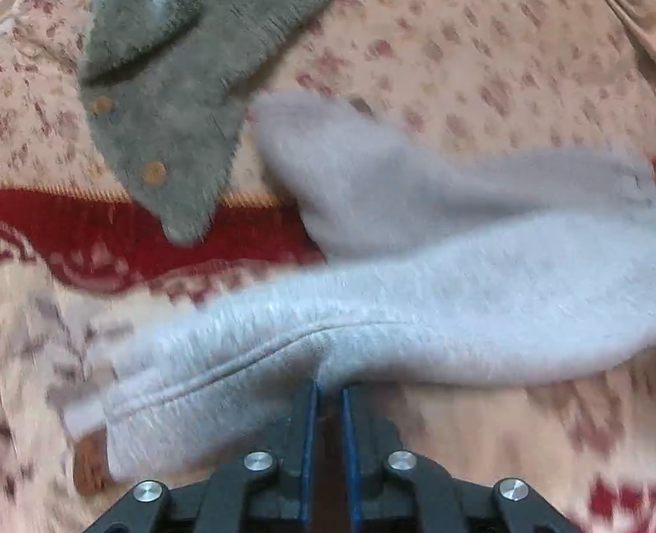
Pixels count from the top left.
Quick one: depth of the spot at pixel column 164, row 60?
0.336 m
How far is the spot at pixel column 431, row 496 from where the picture was taken?
0.060 m
Determine the distance from the spot at pixel column 253, row 41 to the spot at pixel column 62, row 266.
0.324 m
In terms of distance from the camera, by what margin does the spot at pixel column 404, row 61 exceed the spot at pixel column 198, row 132?
0.062 m
